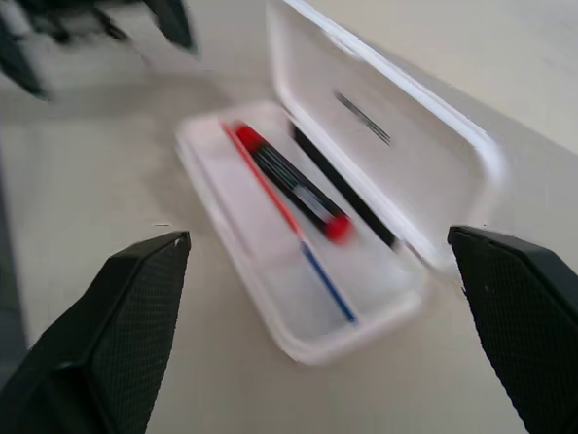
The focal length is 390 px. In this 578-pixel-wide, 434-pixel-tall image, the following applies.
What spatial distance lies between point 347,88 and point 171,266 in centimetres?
19.8

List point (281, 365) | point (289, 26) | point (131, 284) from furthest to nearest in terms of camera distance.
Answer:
point (289, 26)
point (281, 365)
point (131, 284)

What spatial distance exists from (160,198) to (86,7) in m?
0.130

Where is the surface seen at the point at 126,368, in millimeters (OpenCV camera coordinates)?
(-28, 26, 65)

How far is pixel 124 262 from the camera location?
74 mm

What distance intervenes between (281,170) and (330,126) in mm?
54

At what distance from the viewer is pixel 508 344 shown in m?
0.075

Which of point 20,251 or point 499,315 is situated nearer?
point 499,315

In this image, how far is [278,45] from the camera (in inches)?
11.65

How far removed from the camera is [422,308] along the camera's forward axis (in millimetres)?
211

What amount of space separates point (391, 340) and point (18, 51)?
25.2 centimetres

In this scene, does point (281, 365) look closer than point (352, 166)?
Yes

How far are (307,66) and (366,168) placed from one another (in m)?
0.088

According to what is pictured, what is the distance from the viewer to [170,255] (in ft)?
0.289

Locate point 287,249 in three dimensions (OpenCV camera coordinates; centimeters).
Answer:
(-0.1, 2.1, 24.6)

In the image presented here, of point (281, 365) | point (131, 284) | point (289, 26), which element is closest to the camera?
point (131, 284)

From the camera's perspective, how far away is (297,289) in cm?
22.7

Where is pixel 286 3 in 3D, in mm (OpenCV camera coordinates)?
(-2, -149, 261)

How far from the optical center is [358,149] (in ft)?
0.894

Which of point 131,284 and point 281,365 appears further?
point 281,365

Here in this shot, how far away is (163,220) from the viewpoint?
26.5cm

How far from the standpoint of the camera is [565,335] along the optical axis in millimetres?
61

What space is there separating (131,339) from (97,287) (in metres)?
0.011
